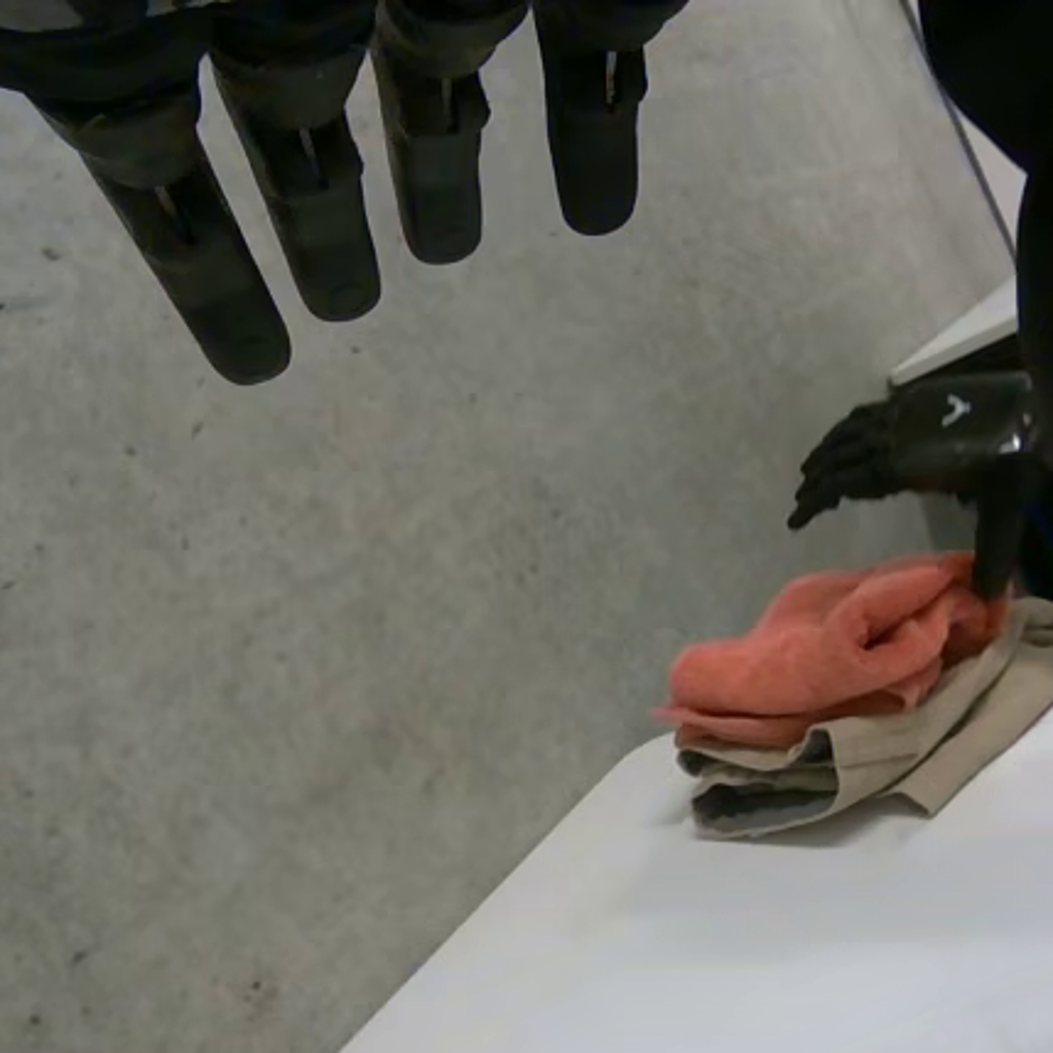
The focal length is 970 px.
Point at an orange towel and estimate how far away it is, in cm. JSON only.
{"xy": [850, 644], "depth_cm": 56.0}
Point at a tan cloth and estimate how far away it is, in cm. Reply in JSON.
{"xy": [921, 754], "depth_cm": 57.9}
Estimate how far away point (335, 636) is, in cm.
77.6
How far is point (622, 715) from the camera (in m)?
0.993
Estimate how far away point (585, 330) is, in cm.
112.0
